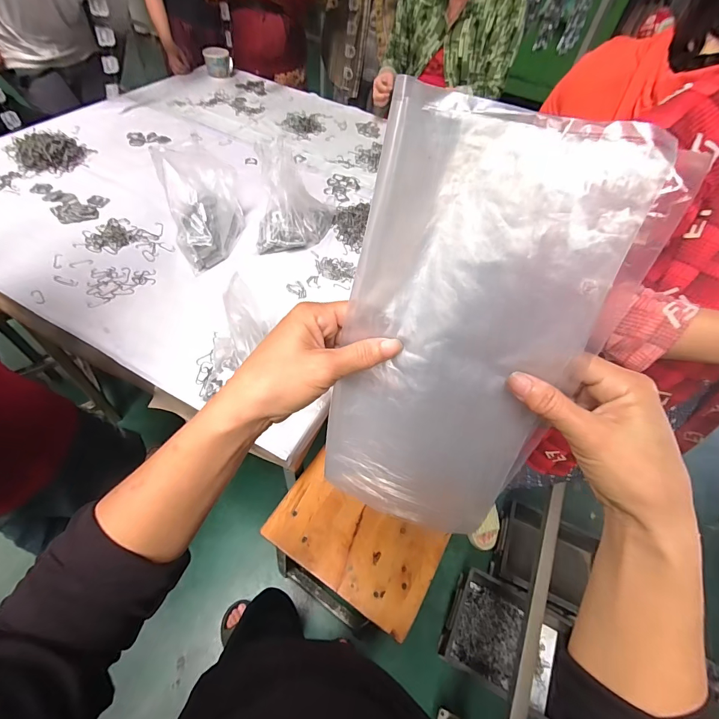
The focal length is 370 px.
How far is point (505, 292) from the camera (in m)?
0.239
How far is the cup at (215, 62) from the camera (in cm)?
135.4
